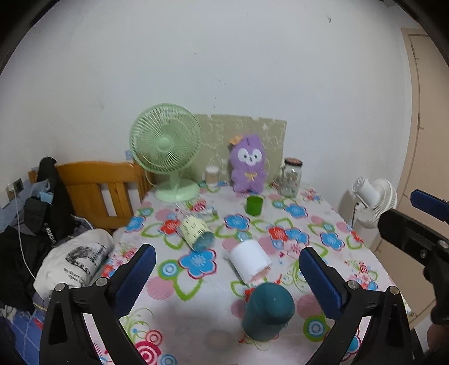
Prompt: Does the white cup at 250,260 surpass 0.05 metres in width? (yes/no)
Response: Yes

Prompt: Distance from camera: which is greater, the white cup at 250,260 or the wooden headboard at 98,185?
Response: The wooden headboard

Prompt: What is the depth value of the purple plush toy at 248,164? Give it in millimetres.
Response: 626 millimetres

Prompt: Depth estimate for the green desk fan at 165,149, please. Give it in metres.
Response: 0.452 metres

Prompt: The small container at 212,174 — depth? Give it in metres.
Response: 0.683 metres

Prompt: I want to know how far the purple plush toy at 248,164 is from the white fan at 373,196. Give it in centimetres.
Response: 67.2 centimetres

